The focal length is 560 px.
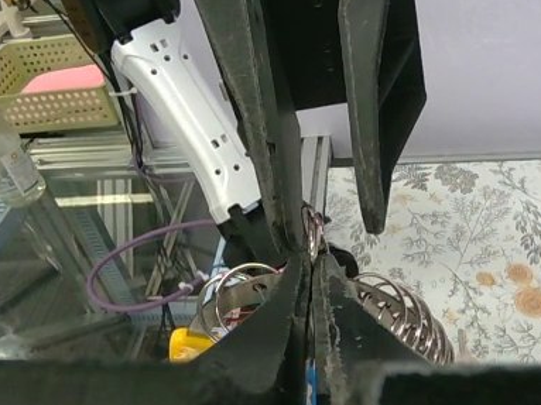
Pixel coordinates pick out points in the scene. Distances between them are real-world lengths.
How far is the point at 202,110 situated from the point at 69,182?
432mm

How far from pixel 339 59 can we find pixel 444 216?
1.714 ft

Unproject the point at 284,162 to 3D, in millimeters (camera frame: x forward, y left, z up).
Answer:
(164, -4, 12)

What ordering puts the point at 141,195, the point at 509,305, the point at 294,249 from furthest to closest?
the point at 141,195 → the point at 509,305 → the point at 294,249

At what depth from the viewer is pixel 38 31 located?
4.265 ft

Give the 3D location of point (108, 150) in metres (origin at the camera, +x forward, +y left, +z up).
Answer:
(0.921, 0.262, 0.085)

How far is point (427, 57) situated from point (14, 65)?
0.829 meters

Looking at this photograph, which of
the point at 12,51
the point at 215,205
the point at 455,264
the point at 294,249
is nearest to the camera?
the point at 294,249

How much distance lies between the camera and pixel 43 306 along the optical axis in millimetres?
689

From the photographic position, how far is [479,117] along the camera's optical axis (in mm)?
786

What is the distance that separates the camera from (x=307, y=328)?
98mm

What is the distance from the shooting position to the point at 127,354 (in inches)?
24.19

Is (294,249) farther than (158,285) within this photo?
No

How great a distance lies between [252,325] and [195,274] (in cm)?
60.1

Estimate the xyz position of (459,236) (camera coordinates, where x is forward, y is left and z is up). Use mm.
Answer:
(658, -231, -41)

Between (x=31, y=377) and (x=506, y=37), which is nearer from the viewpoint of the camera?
(x=31, y=377)

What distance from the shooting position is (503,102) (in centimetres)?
76.3

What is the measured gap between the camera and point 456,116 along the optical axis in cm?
79.2

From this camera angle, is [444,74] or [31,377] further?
[444,74]

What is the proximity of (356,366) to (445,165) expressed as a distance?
72.9cm

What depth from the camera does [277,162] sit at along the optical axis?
163 mm

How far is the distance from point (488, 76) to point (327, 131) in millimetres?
248

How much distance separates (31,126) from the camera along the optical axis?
991 millimetres
